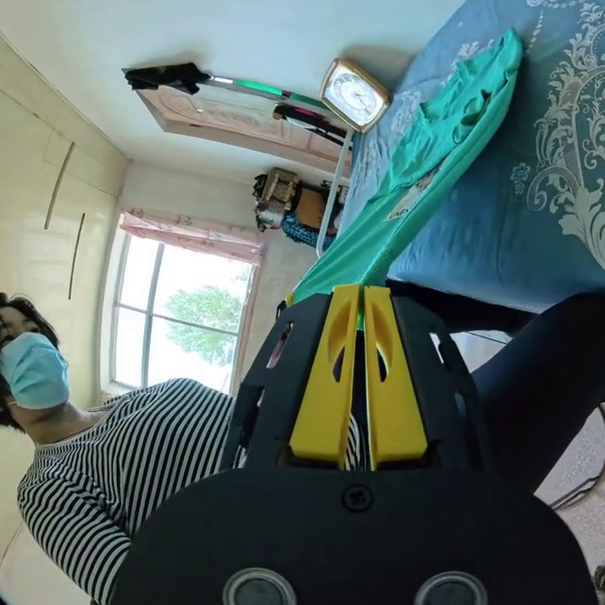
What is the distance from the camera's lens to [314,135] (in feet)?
7.788

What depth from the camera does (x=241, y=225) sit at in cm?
431.4

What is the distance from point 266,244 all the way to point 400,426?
14.869 feet

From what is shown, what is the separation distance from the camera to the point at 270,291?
458.7cm

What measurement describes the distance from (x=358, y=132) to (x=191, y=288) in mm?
3940

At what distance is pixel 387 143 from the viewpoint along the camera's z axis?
1221 mm

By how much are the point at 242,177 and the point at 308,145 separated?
167.1 centimetres

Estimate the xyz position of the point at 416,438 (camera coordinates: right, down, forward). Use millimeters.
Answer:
(28, 35, 58)

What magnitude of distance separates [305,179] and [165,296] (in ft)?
10.663

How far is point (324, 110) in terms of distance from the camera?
1.776 m

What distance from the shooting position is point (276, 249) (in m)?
4.463

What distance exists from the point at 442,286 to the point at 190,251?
461.8 cm

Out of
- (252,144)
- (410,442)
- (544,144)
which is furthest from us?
(252,144)

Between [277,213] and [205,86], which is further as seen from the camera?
[277,213]

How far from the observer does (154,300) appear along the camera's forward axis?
4672mm

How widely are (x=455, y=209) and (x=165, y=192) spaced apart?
484.5 centimetres

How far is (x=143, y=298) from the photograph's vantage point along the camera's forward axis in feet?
15.275

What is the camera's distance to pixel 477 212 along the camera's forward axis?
0.477 meters

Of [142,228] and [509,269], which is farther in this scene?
[142,228]

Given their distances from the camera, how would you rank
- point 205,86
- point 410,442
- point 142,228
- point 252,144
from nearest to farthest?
point 410,442, point 205,86, point 252,144, point 142,228

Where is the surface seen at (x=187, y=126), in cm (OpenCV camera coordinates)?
(-156.9, -216.1, 281.2)

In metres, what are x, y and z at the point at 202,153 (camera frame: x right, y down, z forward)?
(-1.523, -2.082, 3.363)

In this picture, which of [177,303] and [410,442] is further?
[177,303]
